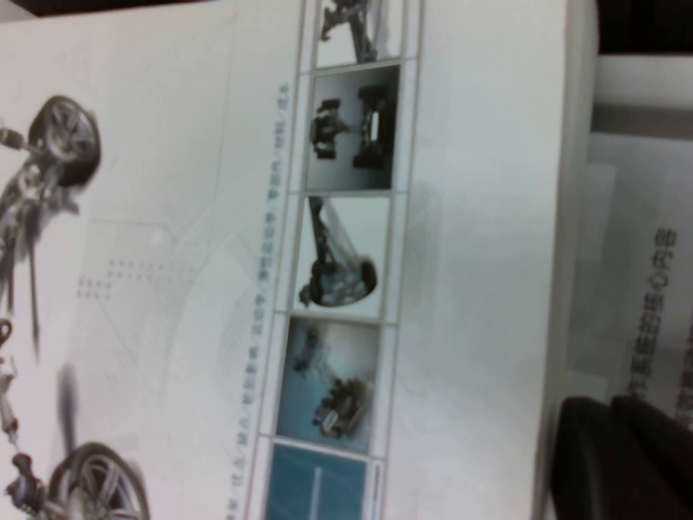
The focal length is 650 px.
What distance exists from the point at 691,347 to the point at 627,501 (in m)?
0.047

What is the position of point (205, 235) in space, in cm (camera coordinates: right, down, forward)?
(-3.0, -0.9, 14.3)

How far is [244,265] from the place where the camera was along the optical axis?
5.40 inches

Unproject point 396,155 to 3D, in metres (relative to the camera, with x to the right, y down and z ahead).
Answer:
(0.010, -0.022, 0.120)

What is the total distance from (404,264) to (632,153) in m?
0.049

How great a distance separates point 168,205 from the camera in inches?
5.86

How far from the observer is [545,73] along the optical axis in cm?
10.9

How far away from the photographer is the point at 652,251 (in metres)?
0.121

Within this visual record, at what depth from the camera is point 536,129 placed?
0.109 m

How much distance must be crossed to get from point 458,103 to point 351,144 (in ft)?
0.071

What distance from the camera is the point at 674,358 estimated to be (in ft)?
0.386

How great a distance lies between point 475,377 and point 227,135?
7.2 centimetres

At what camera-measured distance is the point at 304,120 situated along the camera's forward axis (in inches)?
5.13

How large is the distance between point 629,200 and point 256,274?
0.242 ft

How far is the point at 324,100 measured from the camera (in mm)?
128

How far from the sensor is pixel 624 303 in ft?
0.400

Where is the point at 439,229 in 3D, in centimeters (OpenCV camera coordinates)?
(1.7, -0.8, 11.5)
